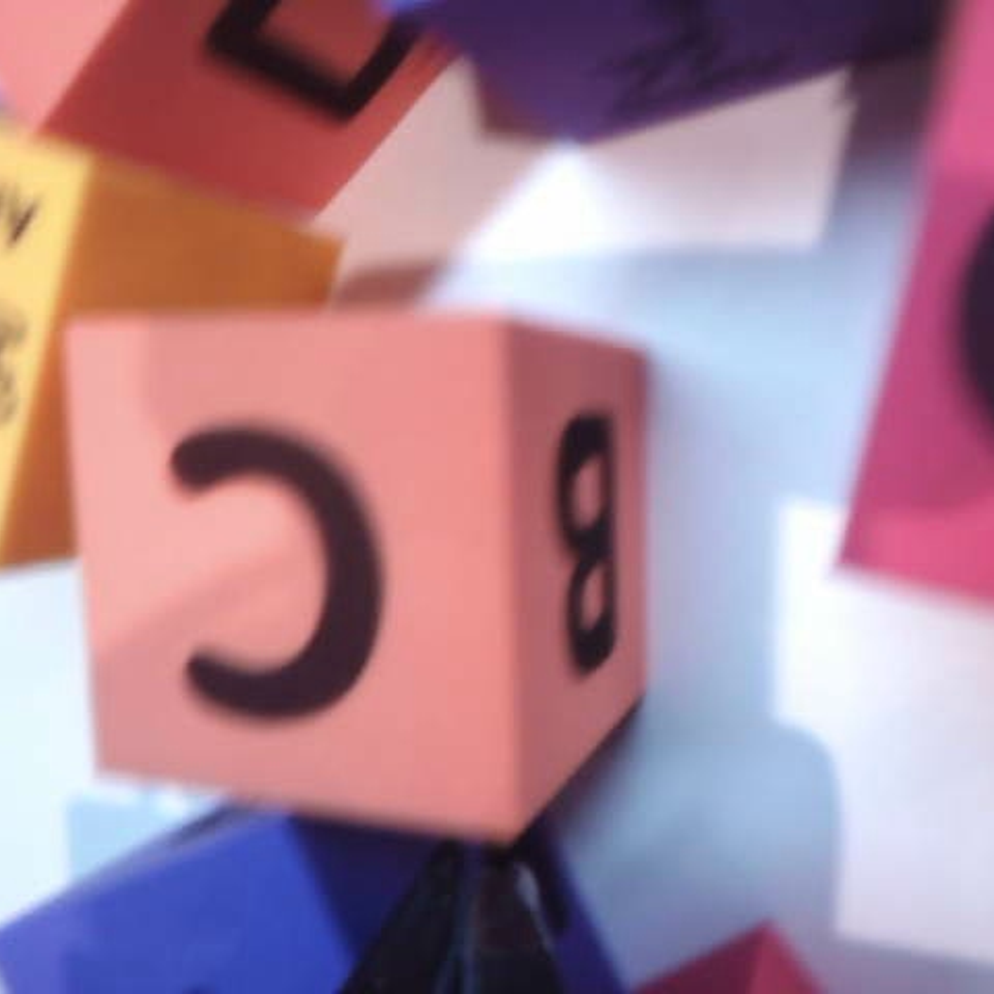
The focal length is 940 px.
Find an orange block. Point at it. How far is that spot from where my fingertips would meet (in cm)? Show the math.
Where the fingertips would meet: pixel (472, 876), depth ≈ 9.5 cm
Orange block: pixel (365, 522), depth ≈ 9.0 cm
Ahead = object depth − fingertip depth = 9.0 − 9.5 = -0.5 cm
Right of the fingertips ≈ -1.0 cm
Down from the fingertips ≈ -3.6 cm
Distance = √(ahead² + right² + down²) = √((-0.5)² + (-1.0)² + (-3.6)²) = 3.8 cm
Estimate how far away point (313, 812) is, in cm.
10.1
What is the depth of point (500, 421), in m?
0.084
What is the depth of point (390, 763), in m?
0.092
